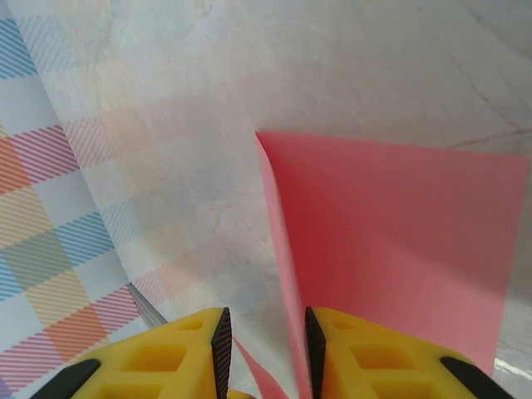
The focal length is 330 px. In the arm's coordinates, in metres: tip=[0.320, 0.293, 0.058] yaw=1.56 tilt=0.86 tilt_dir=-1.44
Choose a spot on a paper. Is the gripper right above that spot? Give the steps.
Paper: pixel (399, 233)
Going straight down, the gripper lands at: (364, 250)
Gap right in the image ≈ 0.011 m
Gap up in the image ≈ 0.014 m
Image right, in the arm's axes = (cos(yaw), sin(yaw)) = (cos(1.56), sin(1.56)) = (0.011, 1.000)
Image up, in the arm's axes = (-sin(yaw), cos(yaw)) = (-1.000, 0.011)
Move = gap right * image right + gap up * image up = 0.011 * (0.011, 1.000) + 0.014 * (-1.000, 0.011) = (-0.014, 0.011) m
Goal = tip + move = (0.320, 0.293) + (-0.014, 0.011) = (0.306, 0.304) m
Distance to move = sqrt((-0.014)^2 + 0.011^2) = 0.018 m
Lined up (within 0.02 m)? 0.018 < 0.02, so yes
